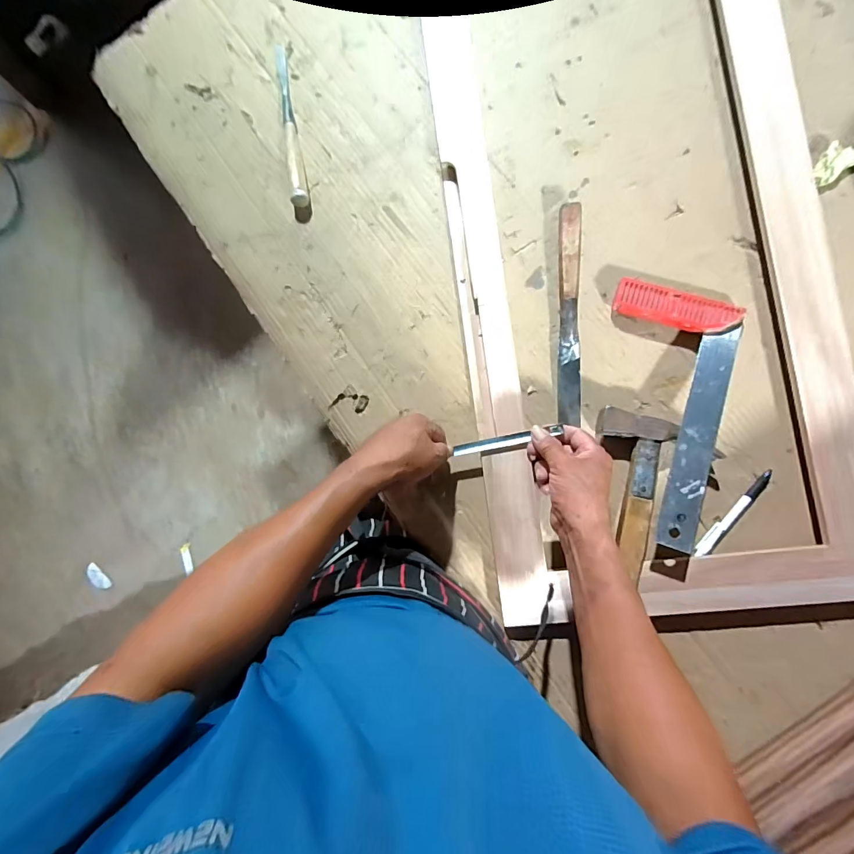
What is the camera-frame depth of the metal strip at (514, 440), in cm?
50.5
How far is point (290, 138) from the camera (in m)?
0.573
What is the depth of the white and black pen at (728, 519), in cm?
48.8
